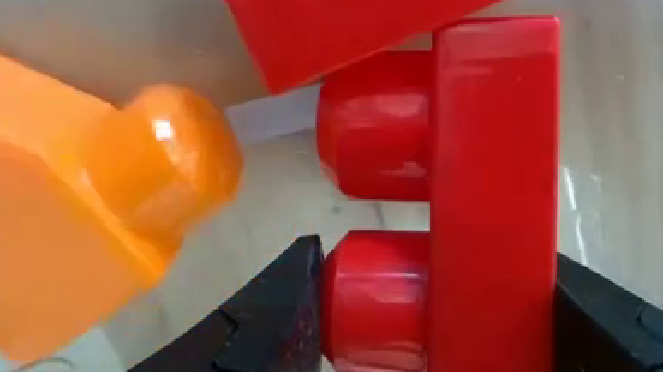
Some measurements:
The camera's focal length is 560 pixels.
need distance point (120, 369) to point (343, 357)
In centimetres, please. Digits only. 9.6
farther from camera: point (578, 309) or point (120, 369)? point (120, 369)
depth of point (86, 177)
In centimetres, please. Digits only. 10.1
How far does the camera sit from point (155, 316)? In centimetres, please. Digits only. 15.4
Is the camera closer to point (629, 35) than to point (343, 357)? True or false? False.
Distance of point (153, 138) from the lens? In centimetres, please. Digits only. 9.9
